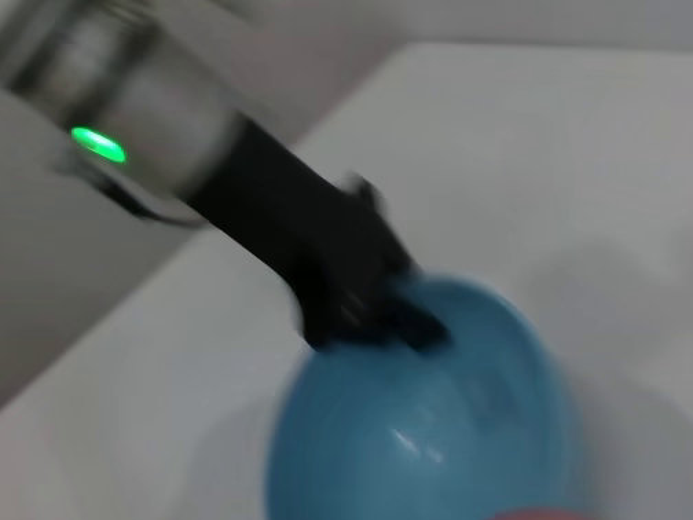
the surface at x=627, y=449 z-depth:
14.1 in
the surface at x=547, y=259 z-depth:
18.6 in
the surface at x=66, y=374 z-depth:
27.3 in
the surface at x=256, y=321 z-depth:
23.4 in
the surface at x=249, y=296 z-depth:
24.6 in
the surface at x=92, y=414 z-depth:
24.5 in
